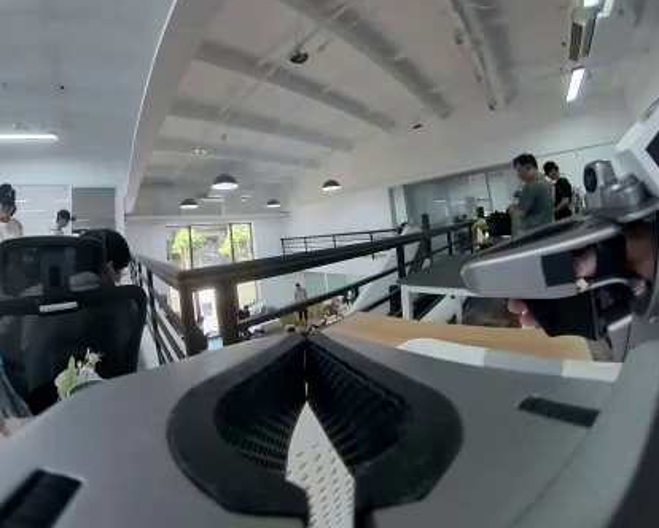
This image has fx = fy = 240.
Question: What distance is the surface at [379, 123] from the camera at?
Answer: 4.83 meters.

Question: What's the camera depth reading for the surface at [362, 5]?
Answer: 1.72 meters.

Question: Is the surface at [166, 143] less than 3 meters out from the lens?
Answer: No.

